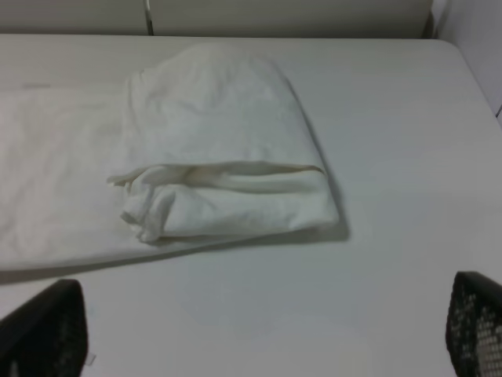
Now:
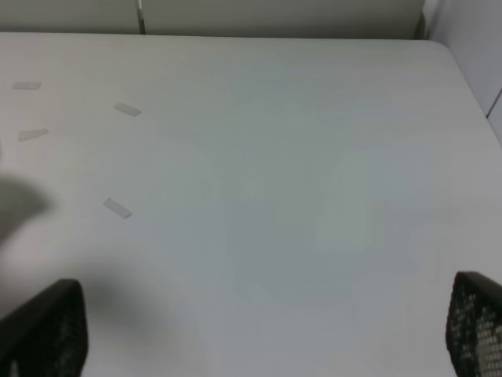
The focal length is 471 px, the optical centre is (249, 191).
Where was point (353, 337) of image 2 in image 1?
[359, 338]
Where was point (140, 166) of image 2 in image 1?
[147, 167]
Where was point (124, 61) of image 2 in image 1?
[131, 62]
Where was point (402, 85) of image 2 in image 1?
[410, 85]
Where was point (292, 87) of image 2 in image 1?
[299, 87]
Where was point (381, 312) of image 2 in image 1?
[387, 313]
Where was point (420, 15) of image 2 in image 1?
[429, 15]
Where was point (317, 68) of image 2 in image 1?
[324, 68]
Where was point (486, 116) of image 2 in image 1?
[496, 115]
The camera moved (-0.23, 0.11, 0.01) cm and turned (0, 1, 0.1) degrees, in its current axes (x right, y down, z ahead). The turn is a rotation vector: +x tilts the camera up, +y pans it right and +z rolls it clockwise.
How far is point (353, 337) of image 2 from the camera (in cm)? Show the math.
Same point in image 1: (359, 338)
Lens distortion: small
Corrected for the turn = (359, 338) rotated by (0, -1, -0.1) degrees = (351, 337)
Disparity in x = 351 - 353 = -2 px, too small to triangulate
Depth by eye ≈ 37.6 cm
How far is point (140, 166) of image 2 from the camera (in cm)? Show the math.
Same point in image 1: (147, 167)
Lens distortion: small
Corrected for the turn = (147, 167) rotated by (0, -1, -0.1) degrees = (138, 167)
Disparity in x = 138 - 140 = -2 px, too small to triangulate
Depth by eye ≈ 47.9 cm
